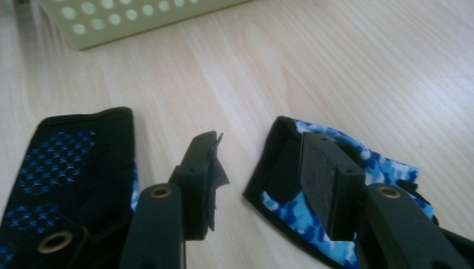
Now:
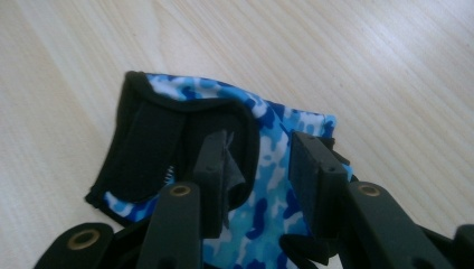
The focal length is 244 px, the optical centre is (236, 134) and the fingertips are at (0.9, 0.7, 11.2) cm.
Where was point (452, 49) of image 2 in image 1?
out of view
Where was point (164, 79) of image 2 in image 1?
[304, 124]
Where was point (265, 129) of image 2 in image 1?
[368, 168]
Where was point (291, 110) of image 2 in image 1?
[384, 158]
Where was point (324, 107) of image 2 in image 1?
[408, 160]
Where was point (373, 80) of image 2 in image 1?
[447, 145]
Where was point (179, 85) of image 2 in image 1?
[312, 129]
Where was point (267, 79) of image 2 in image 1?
[364, 133]
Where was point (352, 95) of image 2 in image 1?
[430, 155]
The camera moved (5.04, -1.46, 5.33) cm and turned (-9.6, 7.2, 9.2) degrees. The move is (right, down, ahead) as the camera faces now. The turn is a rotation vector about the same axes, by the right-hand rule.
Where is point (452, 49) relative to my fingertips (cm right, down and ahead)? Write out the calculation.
Match in image 1: out of view, so can't triangulate
Depth by eye ≈ 17.0 cm
Right of the camera ≈ 15.2 cm
Down from the camera ≈ -5.9 cm
From the fingertips = (right, down, depth) - fingertips = (15.2, -5.9, 17.0) - (0.9, 0.7, 11.2) = (14.3, -6.6, 5.8) cm
Between the fingers? no
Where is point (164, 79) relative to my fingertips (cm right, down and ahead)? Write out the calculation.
Match in image 1: (304, 124)
Lens distortion: small
Without the rotation = (304, 124) rotated by (9.6, -7.2, -9.2) degrees = (267, 75)
Disparity in x = 267 - 164 = 103 px
Pixels from centre = 267 - 236 = 31 px
Depth = (focal length * move right - pixels from centre * move ahead) / disparity = (244 * 5.04 - 31 * 5.33) / 103 = (1229.76 - 165.23) / 103 = 1064.53 / 103 = 10.3 cm
Right of the camera = (x - centre x) * depth / focal length = (164 - 236) * 10.3 / 244 = -3.0 cm
Down from the camera = (y - centre y) * depth / focal length = (79 - 134) * 10.3 / 244 = -2.3 cm
From the fingertips = (right, down, depth) - fingertips = (-3.0, -2.3, 10.3) - (0.9, 0.7, 11.2) = (-3.9, -3.0, -0.9) cm
Between the fingers? no
